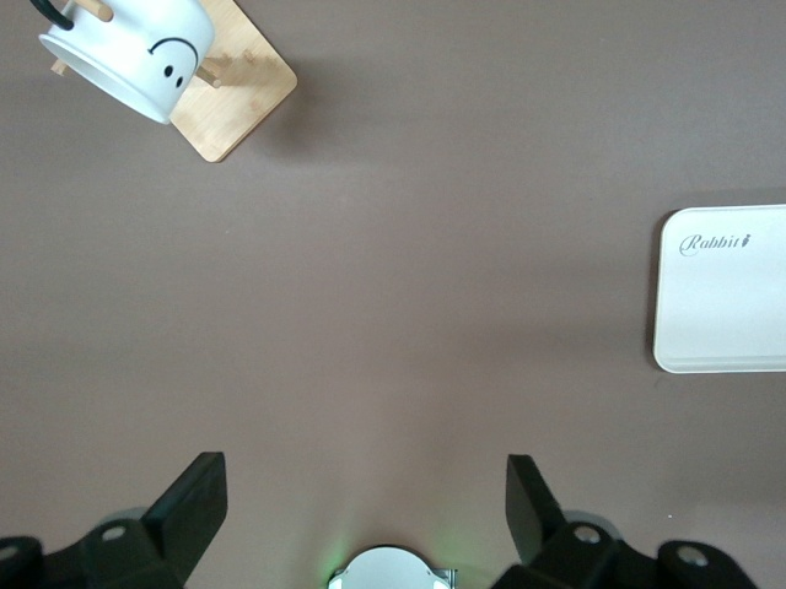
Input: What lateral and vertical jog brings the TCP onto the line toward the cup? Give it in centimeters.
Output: left 17.1, up 22.0
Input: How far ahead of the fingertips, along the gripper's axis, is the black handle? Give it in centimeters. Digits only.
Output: 17.5
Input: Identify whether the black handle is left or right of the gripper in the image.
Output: left
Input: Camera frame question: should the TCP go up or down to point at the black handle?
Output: up
